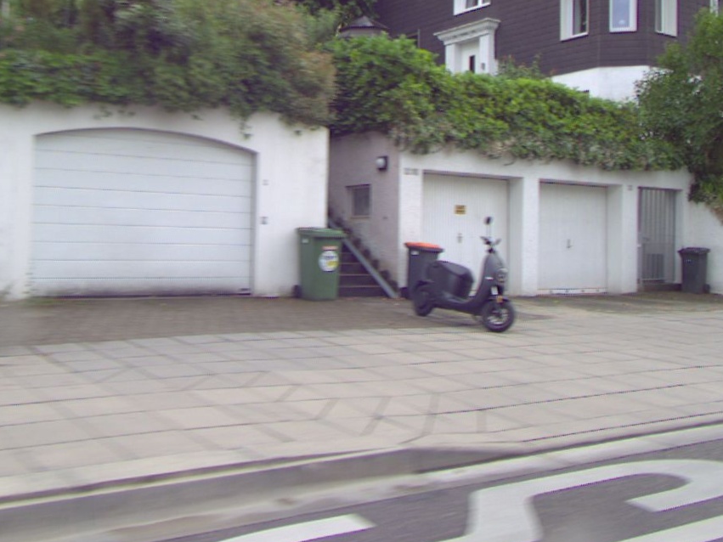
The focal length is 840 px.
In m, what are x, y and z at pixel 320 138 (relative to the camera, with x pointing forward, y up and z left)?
(13.32, 2.05, 0.67)

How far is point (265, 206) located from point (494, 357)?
5.40 meters

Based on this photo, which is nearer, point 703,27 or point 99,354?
point 99,354

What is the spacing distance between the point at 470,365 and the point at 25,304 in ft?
18.2

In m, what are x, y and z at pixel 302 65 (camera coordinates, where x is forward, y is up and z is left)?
(12.64, 3.02, 0.93)

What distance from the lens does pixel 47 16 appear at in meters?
10.9

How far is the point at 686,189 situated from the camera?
756 inches

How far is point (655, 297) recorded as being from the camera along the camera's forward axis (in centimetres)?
1576

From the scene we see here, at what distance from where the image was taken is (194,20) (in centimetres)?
1169

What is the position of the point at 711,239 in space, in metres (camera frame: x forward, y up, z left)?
(18.87, 0.69, -7.32)

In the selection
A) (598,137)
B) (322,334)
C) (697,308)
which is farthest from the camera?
(598,137)

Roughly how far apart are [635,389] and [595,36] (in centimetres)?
1646

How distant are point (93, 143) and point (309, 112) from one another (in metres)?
3.49

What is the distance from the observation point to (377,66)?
14.5 metres

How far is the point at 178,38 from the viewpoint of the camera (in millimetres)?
11305

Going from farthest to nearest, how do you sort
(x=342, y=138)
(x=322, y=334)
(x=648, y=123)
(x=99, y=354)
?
(x=648, y=123), (x=342, y=138), (x=322, y=334), (x=99, y=354)

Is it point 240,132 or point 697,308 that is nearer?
point 240,132

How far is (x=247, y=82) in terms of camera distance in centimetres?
1235

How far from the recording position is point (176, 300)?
11355 millimetres

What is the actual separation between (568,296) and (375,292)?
3596 mm

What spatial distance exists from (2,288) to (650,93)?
1510 centimetres

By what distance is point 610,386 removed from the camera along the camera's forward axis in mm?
7548

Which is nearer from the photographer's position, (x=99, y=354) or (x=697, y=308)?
(x=99, y=354)
